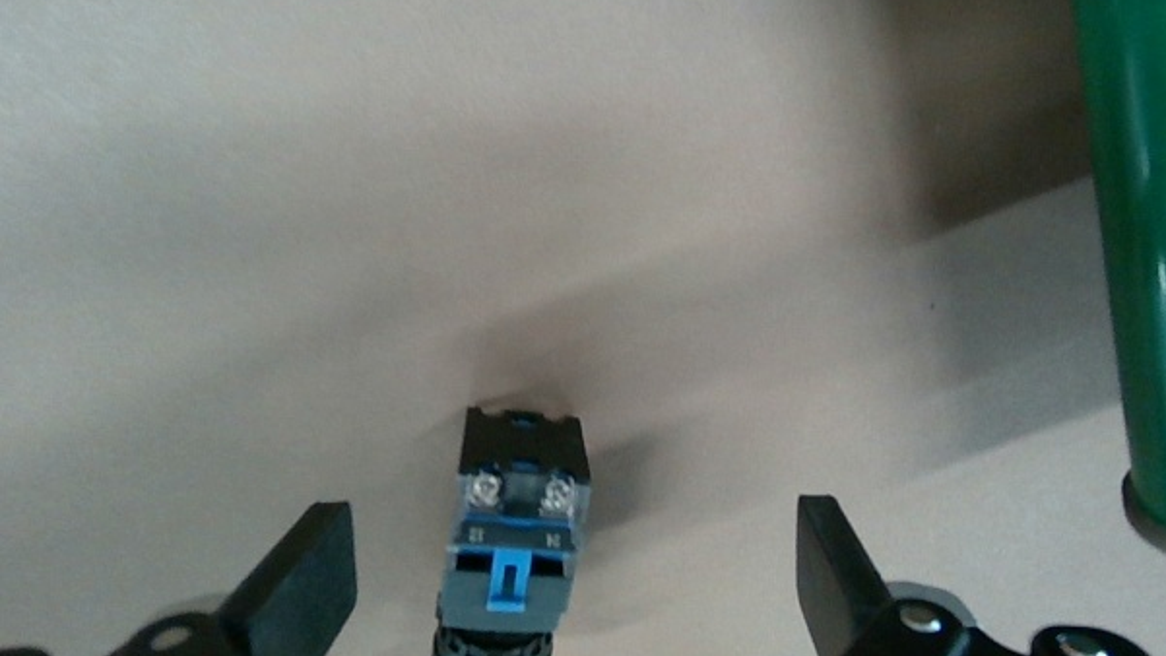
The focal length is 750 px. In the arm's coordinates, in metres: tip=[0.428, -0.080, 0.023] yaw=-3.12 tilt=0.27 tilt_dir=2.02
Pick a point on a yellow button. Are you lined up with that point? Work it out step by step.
Yellow button: at (511, 554)
Where the gripper would land: (579, 505)
Gap right in the picture ≈ -0.015 m
Gap up in the picture ≈ -0.009 m
Picture right, in the arm's axes = (cos(yaw), sin(yaw)) = (cos(-3.12), sin(-3.12)) = (-1.000, -0.022)
Picture up, in the arm's axes = (-sin(yaw), cos(yaw)) = (0.022, -1.000)
Move = gap right * picture right + gap up * picture up = -0.015 * (-1.000, -0.022) + (-0.009) * (0.022, -1.000) = (0.015, 0.009) m
Goal = tip + move = (0.428, -0.080) + (0.015, 0.009) = (0.443, -0.071) m
Distance to move = sqrt(0.015^2 + 0.009^2) = 0.017 m
Lined up (within 0.02 m)? 0.017 < 0.02, so yes
